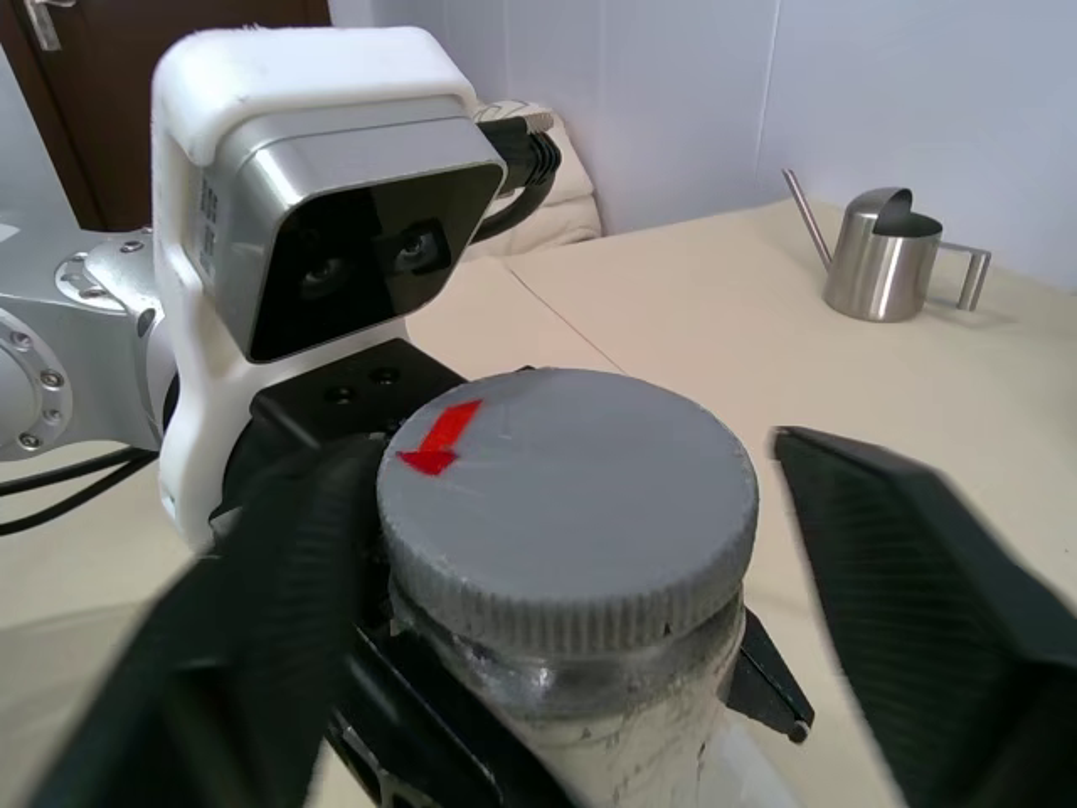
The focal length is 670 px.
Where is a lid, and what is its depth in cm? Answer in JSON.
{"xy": [569, 509], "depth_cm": 8.0}
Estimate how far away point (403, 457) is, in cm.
9.0
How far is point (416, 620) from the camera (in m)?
0.080
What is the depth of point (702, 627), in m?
0.076
